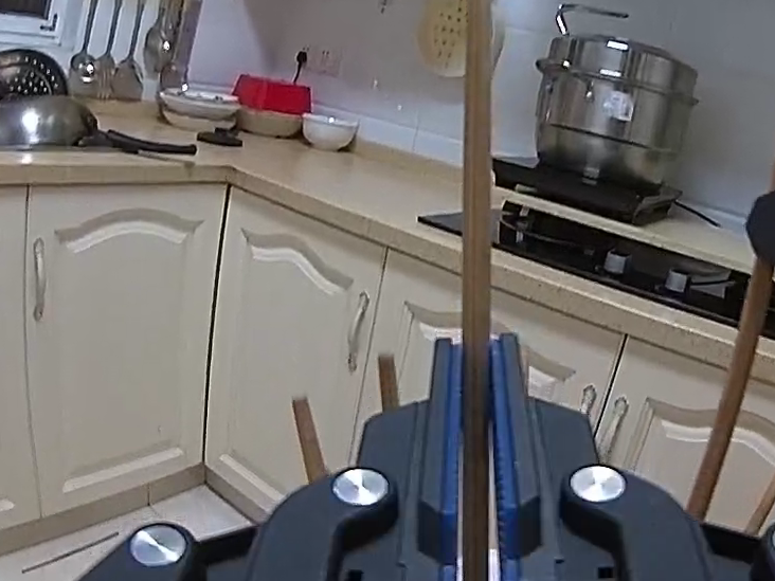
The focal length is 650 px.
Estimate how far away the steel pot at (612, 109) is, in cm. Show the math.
Real size ≈ 26.8 cm
Opposite edges: (542, 75), (687, 121)
Size in the image = sqrt((687 - 542)^2 + (121 - 75)^2) = 152 px
Depth = focal length * real size / size in the image = 650 * 26.8 / 152 = 114.6 cm
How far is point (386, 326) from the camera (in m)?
1.034
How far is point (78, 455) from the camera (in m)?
1.021
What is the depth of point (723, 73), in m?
1.301
